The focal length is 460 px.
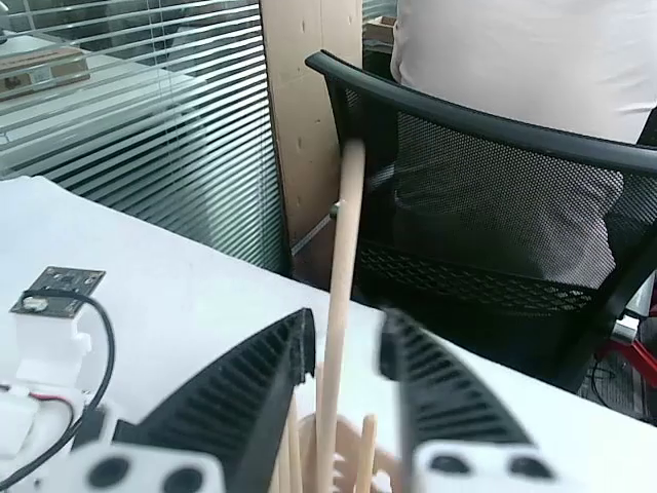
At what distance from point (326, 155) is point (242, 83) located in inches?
13.66

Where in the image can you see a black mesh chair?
(493, 225)

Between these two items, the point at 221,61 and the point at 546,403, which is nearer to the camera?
the point at 546,403

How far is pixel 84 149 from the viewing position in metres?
0.834

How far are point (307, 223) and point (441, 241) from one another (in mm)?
745

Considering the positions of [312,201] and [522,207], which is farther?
[312,201]

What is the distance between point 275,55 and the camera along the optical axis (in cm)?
108.9

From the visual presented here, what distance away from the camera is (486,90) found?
2.141ft

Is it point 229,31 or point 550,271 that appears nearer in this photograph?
point 550,271

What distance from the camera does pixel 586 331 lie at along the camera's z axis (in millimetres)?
691

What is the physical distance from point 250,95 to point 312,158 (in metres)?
0.259

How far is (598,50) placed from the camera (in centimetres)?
58.9

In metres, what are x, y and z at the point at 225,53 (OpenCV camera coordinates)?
(-0.253, -0.431, 1.038)

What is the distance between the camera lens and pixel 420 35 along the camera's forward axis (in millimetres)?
683

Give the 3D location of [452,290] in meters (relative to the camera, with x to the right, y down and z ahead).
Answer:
(0.179, 0.068, 0.729)

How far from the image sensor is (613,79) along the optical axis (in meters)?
0.598

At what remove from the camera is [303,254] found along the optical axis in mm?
1390

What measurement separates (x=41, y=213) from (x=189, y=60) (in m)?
0.521
